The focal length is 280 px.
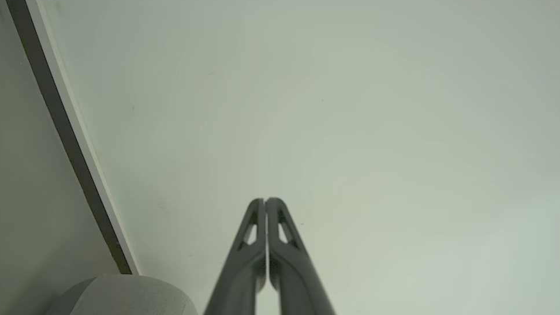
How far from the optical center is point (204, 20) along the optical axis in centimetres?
54.5

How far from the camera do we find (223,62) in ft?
1.911

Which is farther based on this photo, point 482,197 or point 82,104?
point 482,197

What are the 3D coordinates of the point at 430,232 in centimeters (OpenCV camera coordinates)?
(43.9, 21.8, 82.7)

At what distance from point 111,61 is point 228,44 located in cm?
24.5

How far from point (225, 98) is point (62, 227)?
51.2cm

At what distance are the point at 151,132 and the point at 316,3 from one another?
0.442 meters

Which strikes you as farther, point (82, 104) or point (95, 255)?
point (95, 255)

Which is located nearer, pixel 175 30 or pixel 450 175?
pixel 175 30

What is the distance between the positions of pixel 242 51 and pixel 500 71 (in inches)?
20.91

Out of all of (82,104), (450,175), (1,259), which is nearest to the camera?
(1,259)

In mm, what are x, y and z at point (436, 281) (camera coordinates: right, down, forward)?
(524, 415, 934)

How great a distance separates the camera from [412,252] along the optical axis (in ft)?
2.838

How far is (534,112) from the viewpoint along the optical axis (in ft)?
2.169

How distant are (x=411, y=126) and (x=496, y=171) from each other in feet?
0.902

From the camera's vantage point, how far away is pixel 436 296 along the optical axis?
3.210 feet

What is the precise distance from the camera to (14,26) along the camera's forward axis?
521 mm

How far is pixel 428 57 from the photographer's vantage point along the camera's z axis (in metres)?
0.598

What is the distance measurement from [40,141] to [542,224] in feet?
4.369

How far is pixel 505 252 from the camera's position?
87.5 centimetres

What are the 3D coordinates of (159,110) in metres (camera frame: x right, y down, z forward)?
(-0.270, -0.106, 0.624)

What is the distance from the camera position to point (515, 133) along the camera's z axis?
68.4 centimetres

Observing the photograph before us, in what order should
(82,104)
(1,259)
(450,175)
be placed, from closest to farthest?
(1,259) → (82,104) → (450,175)
